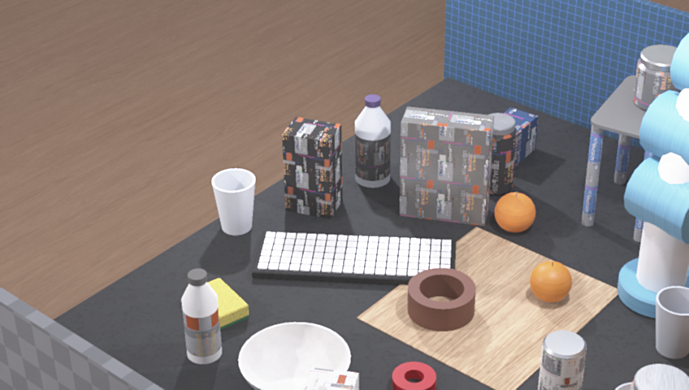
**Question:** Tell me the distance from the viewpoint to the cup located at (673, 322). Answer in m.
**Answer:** 2.04

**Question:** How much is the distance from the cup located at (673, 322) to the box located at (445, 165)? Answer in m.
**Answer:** 0.53

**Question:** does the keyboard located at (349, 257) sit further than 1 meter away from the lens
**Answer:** Yes

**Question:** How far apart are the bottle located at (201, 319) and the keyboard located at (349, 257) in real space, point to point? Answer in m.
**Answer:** 0.36

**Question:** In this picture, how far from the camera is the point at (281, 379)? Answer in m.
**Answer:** 2.06

